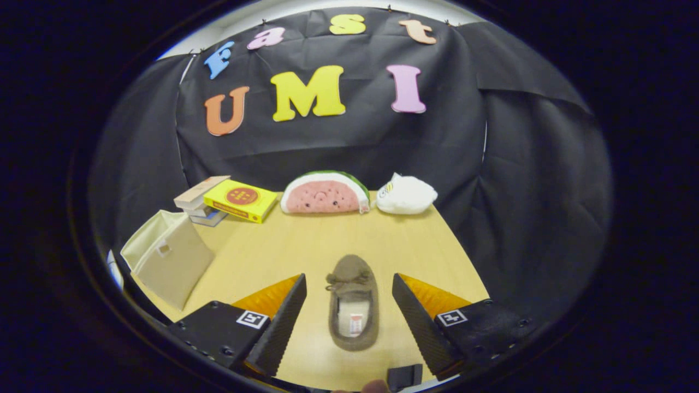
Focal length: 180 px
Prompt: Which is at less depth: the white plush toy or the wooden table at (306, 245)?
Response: The wooden table.

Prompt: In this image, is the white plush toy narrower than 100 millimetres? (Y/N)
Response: N

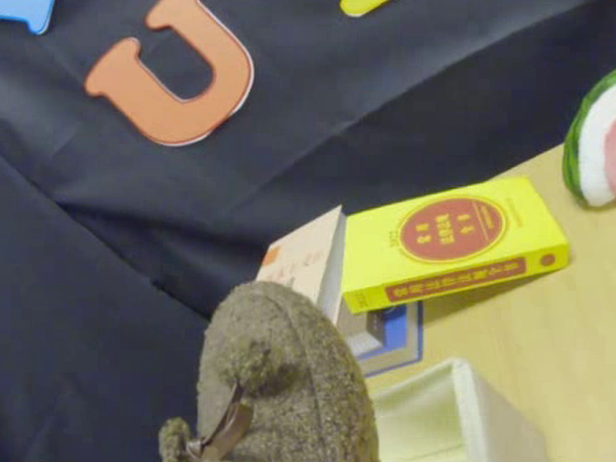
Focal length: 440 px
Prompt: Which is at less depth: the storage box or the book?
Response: The storage box.

